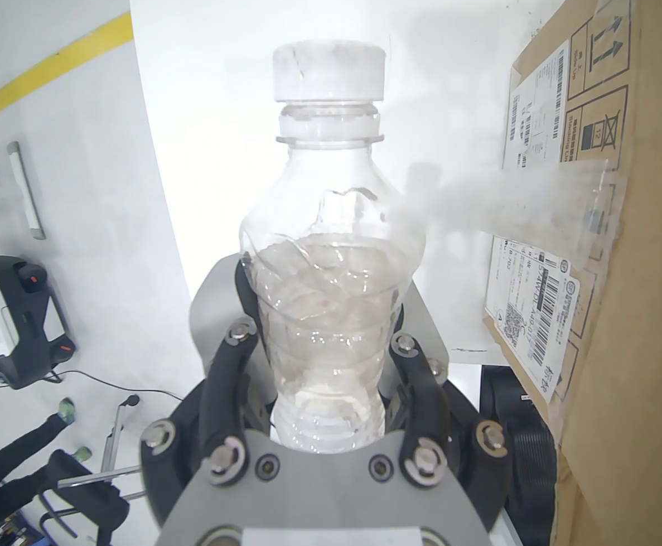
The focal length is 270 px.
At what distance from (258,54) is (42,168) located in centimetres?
163.4

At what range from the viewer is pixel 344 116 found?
0.250 ft

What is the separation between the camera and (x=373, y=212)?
87 mm

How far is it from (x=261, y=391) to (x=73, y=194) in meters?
1.644

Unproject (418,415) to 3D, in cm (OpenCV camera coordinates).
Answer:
(2.3, 3.7, 6.8)

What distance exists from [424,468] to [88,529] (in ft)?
13.120

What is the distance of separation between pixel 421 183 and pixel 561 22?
0.476 ft

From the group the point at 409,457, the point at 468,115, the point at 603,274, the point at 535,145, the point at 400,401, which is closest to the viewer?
the point at 409,457

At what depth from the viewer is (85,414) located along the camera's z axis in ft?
5.478

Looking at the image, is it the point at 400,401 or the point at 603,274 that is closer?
the point at 400,401

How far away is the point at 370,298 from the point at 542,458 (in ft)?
2.898

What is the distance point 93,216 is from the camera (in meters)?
1.170

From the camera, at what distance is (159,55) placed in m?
0.284

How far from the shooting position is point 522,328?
0.186 meters

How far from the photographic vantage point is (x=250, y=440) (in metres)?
0.062

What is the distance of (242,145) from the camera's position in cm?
29.2

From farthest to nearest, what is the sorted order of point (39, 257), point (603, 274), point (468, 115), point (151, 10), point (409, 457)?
point (39, 257) > point (151, 10) > point (468, 115) > point (603, 274) > point (409, 457)

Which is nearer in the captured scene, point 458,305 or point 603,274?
point 603,274

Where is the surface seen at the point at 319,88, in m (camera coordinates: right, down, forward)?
(-0.003, -0.050, 0.072)

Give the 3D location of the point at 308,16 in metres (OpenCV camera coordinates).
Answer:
(-0.021, -0.241, 0.242)

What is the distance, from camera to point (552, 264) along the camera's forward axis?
151 mm

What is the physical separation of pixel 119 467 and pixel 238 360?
99.23 inches

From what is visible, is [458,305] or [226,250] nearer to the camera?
[458,305]
